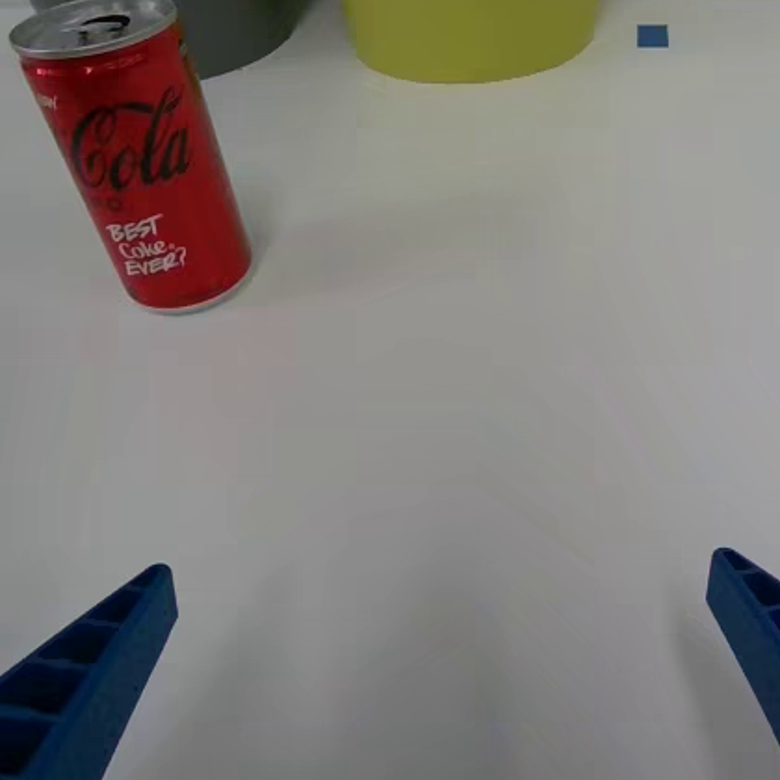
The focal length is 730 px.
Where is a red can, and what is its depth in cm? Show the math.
Position in the image: (125, 99)
Edge pixels: (83, 1), (211, 301)
Size in pixels = sqrt((211 - 83)^2 + (301 - 1)^2) = 326 px
Physical size ≈ 10.8 cm
Depth = focal length * physical size / size in pixels = 730 * 10.8 / 326 = 24.2 cm
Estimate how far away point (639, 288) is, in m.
0.275
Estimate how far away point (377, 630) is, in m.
0.183
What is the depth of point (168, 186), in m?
0.246
